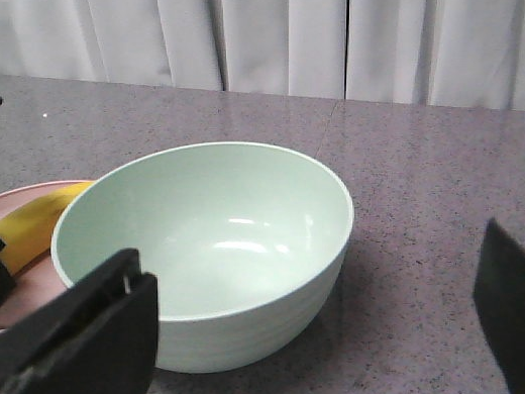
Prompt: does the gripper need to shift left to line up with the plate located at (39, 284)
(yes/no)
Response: yes

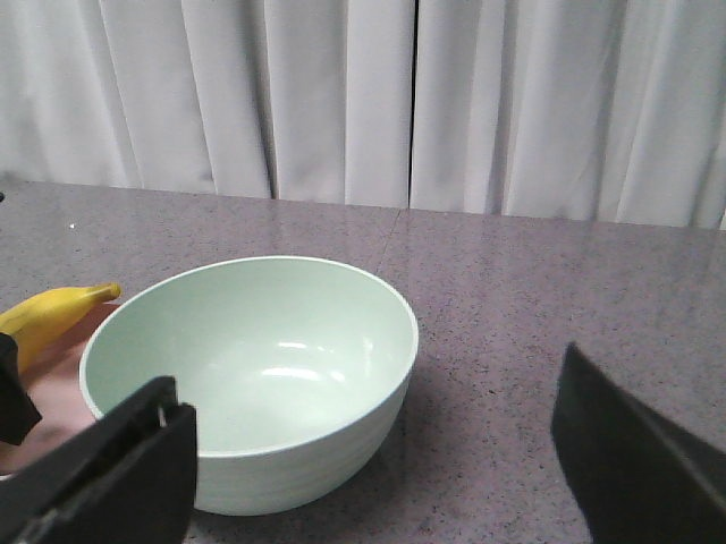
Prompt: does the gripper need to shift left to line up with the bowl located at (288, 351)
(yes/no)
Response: yes

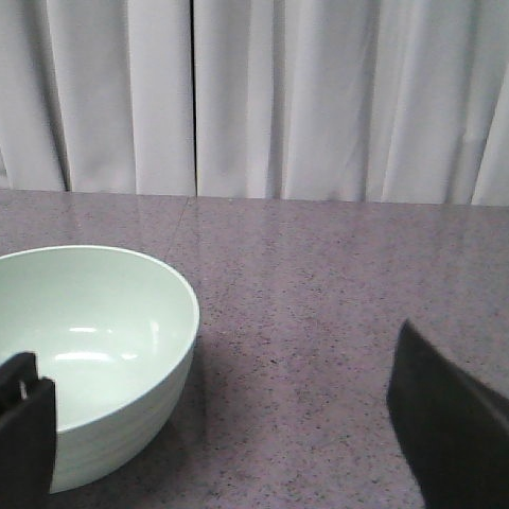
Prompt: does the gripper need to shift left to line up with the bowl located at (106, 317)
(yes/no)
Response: yes

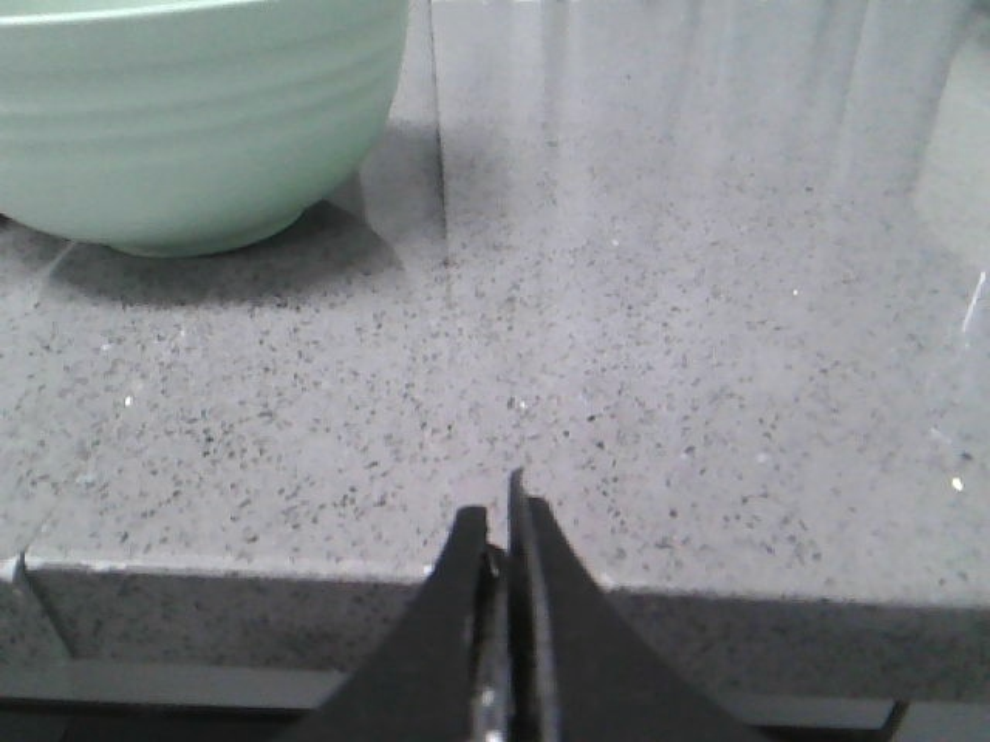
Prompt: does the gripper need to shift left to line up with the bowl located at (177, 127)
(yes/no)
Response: yes

